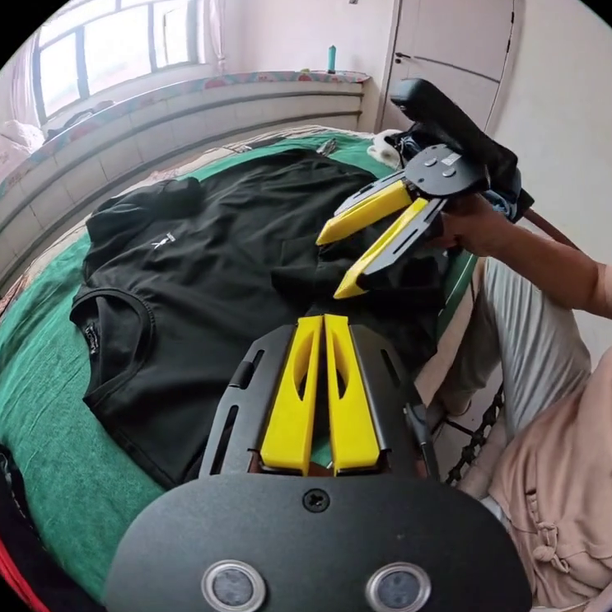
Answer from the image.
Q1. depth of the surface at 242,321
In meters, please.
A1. Somewhere near 0.299 m.

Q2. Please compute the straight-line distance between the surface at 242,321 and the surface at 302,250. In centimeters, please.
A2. Somewhere around 14.9 cm.

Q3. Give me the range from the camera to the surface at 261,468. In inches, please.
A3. The camera is 2.3 in from the surface at 261,468.

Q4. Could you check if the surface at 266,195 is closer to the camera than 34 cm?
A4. no

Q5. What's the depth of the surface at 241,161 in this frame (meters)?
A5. The surface at 241,161 sits about 0.640 m away.

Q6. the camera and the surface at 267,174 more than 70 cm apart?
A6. no

